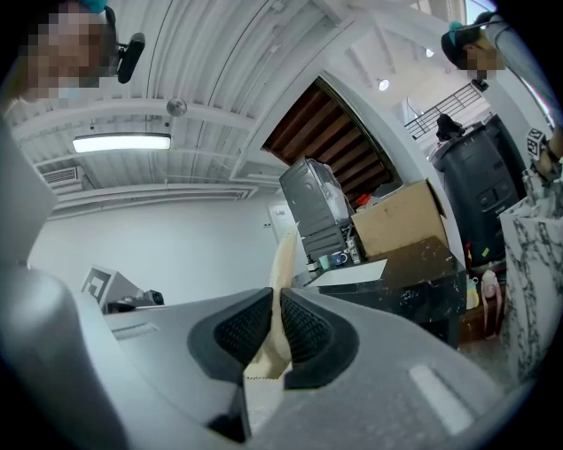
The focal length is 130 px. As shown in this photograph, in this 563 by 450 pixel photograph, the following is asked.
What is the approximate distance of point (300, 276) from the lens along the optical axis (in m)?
1.062

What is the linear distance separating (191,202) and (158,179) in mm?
740

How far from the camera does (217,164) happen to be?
6.981ft

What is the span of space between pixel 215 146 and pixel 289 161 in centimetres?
122.2

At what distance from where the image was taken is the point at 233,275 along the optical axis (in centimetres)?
228.0

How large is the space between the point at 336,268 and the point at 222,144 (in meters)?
2.210

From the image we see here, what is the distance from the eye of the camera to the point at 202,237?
7.194 feet

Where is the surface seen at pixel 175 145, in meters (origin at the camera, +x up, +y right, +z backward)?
(1.107, -1.482, -1.402)

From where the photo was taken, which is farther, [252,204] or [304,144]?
[252,204]

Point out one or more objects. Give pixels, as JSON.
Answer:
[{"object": "packet", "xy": [281, 262]}]

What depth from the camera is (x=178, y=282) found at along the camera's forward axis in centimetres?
171.7

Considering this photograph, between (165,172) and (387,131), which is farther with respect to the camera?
(165,172)

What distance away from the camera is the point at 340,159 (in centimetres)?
203.3

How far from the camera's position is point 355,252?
810 mm

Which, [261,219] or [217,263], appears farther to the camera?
[261,219]

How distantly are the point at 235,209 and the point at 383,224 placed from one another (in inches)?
104.75

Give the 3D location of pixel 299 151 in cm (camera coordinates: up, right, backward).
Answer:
(122.3, 29.9, -206.4)

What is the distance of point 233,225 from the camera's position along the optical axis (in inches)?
104.00
